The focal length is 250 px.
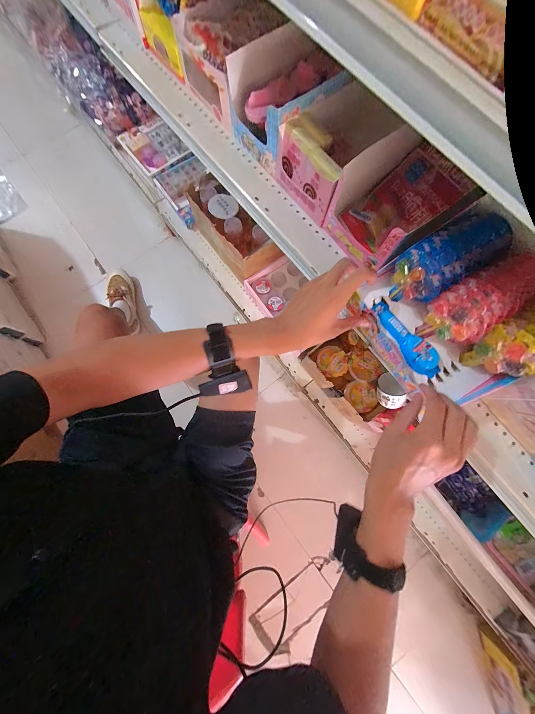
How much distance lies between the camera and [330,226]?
445mm

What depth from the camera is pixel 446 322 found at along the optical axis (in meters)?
0.303

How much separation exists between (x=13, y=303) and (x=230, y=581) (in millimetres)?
1354

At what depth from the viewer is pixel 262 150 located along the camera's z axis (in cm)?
44.5

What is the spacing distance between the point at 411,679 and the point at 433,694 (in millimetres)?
74

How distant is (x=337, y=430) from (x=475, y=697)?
1.026m

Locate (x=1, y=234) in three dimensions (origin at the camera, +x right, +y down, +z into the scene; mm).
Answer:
(-1191, -548, 1112)

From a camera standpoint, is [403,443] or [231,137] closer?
[403,443]

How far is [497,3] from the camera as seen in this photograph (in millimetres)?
135

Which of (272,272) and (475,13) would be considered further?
(272,272)

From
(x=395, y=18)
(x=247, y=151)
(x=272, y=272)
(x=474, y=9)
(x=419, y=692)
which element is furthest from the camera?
(x=419, y=692)

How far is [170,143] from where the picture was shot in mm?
977

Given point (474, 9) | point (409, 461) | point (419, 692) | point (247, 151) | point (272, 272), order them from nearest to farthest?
point (474, 9)
point (409, 461)
point (247, 151)
point (272, 272)
point (419, 692)

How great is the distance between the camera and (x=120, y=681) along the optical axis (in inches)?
11.10

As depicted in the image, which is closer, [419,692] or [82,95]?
[82,95]

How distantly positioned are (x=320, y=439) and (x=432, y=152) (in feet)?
2.788

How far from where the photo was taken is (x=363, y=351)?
28.65 inches

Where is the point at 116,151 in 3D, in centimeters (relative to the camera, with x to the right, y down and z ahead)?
(-60.8, -82.5, 99.8)

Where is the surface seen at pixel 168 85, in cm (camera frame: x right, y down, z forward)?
(-21.4, -58.7, 53.7)

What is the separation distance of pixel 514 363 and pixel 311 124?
1.513 ft

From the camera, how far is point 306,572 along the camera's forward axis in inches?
33.99

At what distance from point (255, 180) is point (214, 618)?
2.322 feet

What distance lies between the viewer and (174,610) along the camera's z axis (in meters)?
0.342
